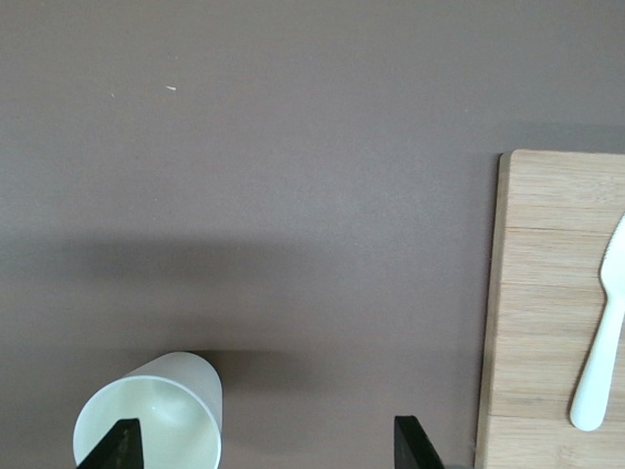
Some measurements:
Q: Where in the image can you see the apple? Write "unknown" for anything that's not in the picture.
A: unknown
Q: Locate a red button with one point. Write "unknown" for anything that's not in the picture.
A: unknown
